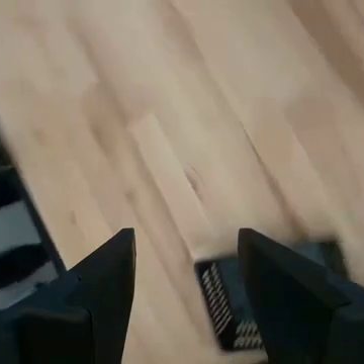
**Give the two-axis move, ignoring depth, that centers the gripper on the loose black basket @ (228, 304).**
right: 71 mm and down: 220 mm

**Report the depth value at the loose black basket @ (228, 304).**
396 mm

